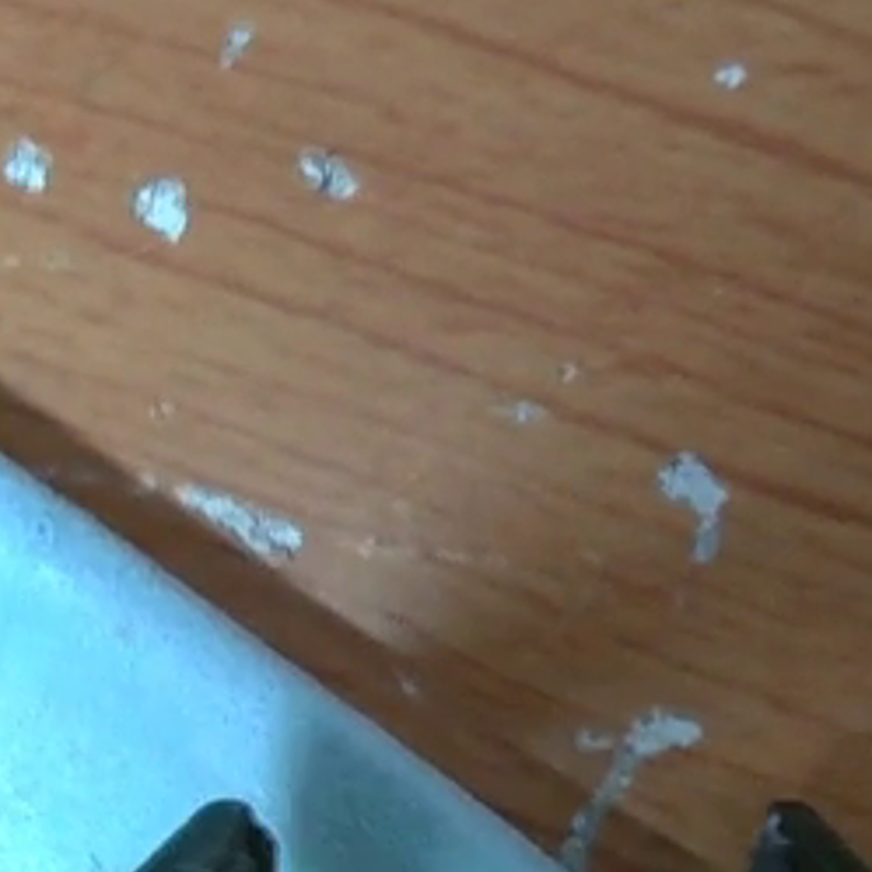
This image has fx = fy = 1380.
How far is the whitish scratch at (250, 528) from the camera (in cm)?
11.5
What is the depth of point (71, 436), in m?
0.11
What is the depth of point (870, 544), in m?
0.09
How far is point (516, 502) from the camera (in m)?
0.10
